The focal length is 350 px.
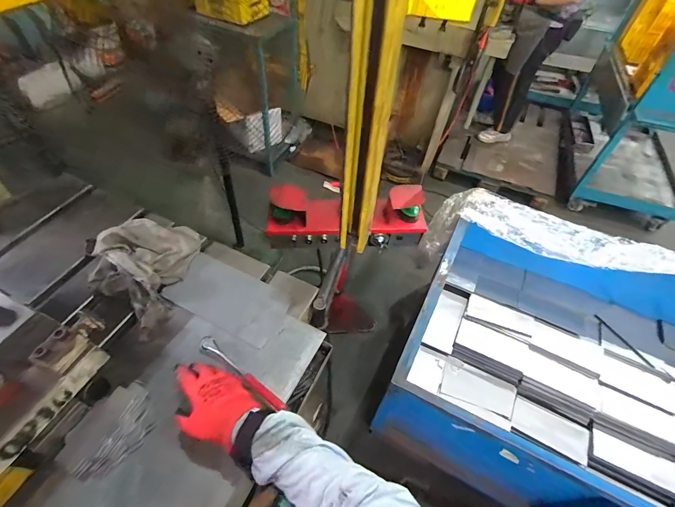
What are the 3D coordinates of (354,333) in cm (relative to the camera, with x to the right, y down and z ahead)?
(8.5, 40.9, 176.8)

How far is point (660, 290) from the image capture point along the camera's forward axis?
1406 millimetres

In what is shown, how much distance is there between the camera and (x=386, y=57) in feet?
1.35

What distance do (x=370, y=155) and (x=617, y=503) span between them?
1443 mm

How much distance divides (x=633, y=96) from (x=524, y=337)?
5.484 ft

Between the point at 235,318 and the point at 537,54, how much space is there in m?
2.52

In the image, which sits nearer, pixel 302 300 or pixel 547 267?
pixel 302 300

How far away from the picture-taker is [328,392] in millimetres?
1652

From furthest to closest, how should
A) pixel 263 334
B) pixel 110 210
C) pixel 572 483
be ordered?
1. pixel 572 483
2. pixel 110 210
3. pixel 263 334

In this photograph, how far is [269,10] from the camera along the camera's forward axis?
6.907ft

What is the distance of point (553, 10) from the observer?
2010 mm

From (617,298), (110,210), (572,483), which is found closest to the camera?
(110,210)

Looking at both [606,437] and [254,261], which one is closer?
[254,261]

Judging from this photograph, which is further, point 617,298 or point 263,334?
point 617,298

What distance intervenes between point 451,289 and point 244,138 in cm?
168.6

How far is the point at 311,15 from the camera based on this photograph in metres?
2.11

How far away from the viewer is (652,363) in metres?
1.38

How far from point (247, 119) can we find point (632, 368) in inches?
93.58

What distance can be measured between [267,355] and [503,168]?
2.44 metres

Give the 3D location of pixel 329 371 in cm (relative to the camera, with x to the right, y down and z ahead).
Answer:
(-4.0, 57.7, 169.1)

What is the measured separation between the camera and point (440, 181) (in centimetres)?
275.5

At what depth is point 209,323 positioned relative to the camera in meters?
0.69

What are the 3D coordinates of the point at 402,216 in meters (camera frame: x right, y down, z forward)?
(0.225, -0.128, 1.207)
